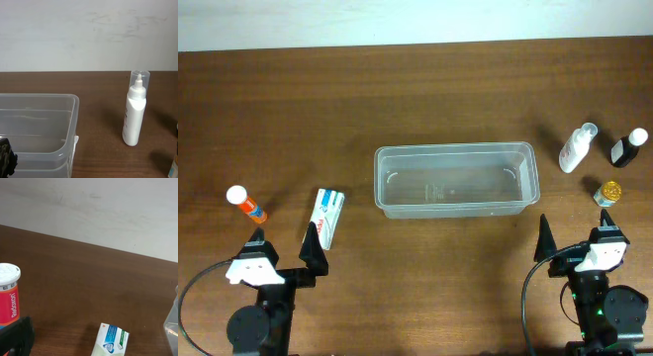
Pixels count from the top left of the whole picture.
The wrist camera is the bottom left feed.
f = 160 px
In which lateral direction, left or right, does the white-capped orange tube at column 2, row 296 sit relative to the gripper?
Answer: left
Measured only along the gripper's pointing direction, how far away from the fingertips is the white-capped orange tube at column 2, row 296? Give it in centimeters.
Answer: 6.2
